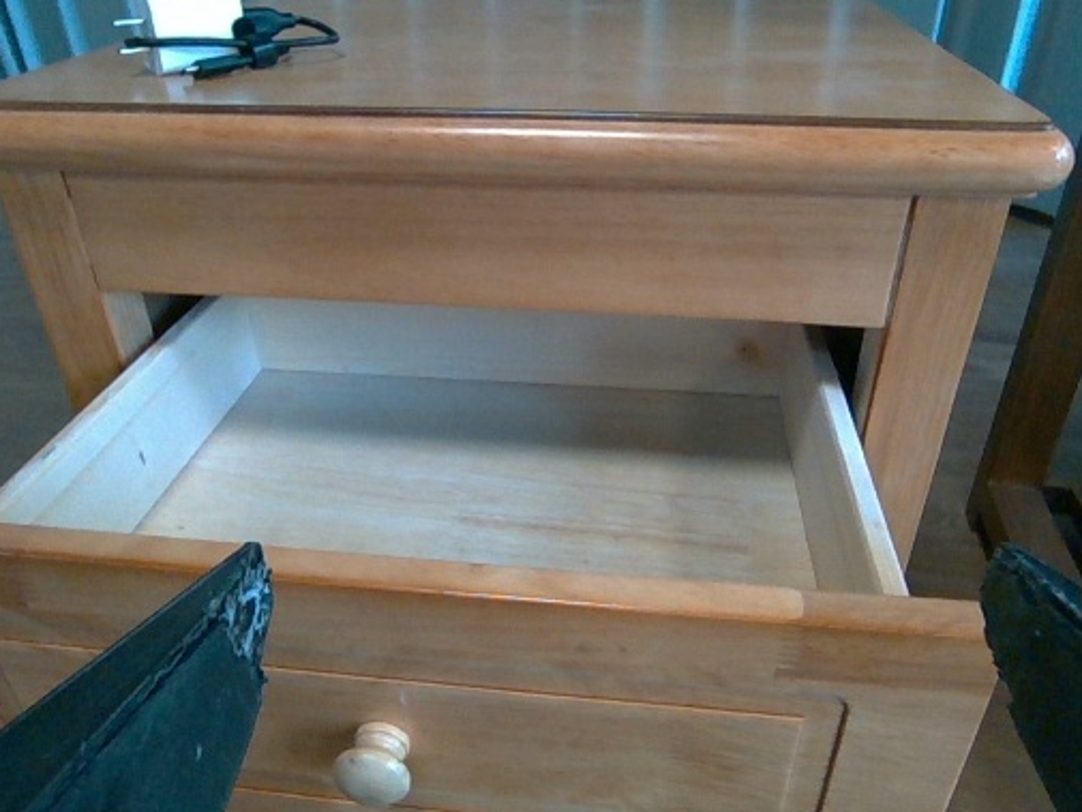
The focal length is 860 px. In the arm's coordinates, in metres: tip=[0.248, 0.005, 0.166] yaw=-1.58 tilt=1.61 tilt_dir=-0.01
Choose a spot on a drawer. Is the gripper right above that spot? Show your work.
Drawer: pixel (496, 470)
Where the gripper would land: below the image
Error right in the image ~ -0.039 m
Error up in the image ~ 0.309 m
Image right, in the arm's axes = (cos(yaw), sin(yaw)) = (cos(-1.58), sin(-1.58)) = (-0.009, -1.000)
Image up, in the arm's axes = (-sin(yaw), cos(yaw)) = (1.000, -0.009)
Move = error right * image right + error up * image up = -0.039 * (-0.009, -1.000) + 0.309 * (1.000, -0.009) = (0.309, 0.036) m
New position = tip + move = (0.248, 0.005) + (0.309, 0.036) = (0.557, 0.041) m
Length of the move = sqrt(0.309**2 + 0.036**2) = 0.311 m
Lined up (within 0.02 m)? 0.311 >= 0.02, so no
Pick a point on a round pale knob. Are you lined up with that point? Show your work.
Round pale knob: pixel (373, 765)
Where the gripper would land: below the image
Error right in the image ~ -0.065 m
Error up in the image ~ 0.098 m
Image right, in the arm's axes = (cos(yaw), sin(yaw)) = (cos(-1.58), sin(-1.58)) = (-0.009, -1.000)
Image up, in the arm's axes = (-sin(yaw), cos(yaw)) = (1.000, -0.009)
Move = error right * image right + error up * image up = -0.065 * (-0.009, -1.000) + 0.098 * (1.000, -0.009) = (0.099, 0.064) m
New position = tip + move = (0.248, 0.005) + (0.099, 0.064) = (0.347, 0.069) m
Length of the move = sqrt(0.099**2 + 0.064**2) = 0.118 m
Lined up (within 0.02 m)? 0.118 >= 0.02, so no
